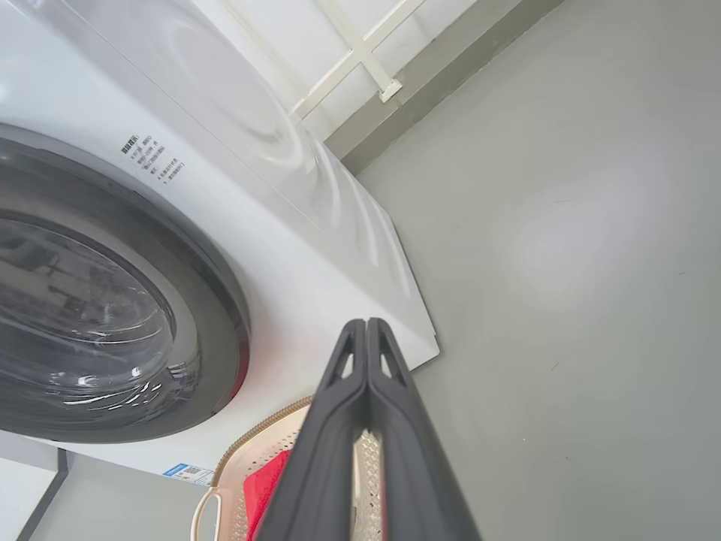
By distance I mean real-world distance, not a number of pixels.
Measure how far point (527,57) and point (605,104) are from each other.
The distance from point (527,57) to point (605,104) is 15.1 in.
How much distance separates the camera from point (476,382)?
The camera sees point (476,382) at a depth of 21.4 in.
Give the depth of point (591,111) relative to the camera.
Relative to the camera, point (591,111) sits at a depth of 28.7 in.
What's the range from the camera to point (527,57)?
The camera depth at point (527,57) is 39.6 in.
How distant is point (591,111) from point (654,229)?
The Euclidean distance from point (654,229) to point (591,111) measures 13.1 in.
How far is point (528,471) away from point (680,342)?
From point (528,471) to point (680,342) it is 9.0 in.
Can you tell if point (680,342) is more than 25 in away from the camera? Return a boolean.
False
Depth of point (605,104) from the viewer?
The camera sees point (605,104) at a depth of 28.1 in.
